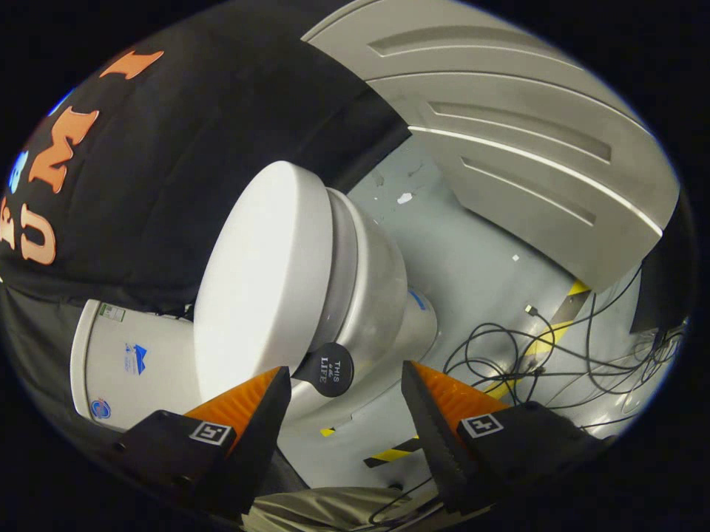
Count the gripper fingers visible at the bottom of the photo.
Two

How far apart, point to point, are point (408, 199) and the black cloth wall seen at (196, 147)?
744 millimeters

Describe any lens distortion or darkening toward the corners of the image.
Strong fisheye curvature with black corners

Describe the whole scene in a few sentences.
A black and orange gripper reaches toward a large white and silver rounded object standing on a grey floor. Black fabric with orange letters hangs at the left, and a grey panelled piece of furniture stands at the upper right. Tangled black cables and yellow and black striped tape lie on the floor to the right.

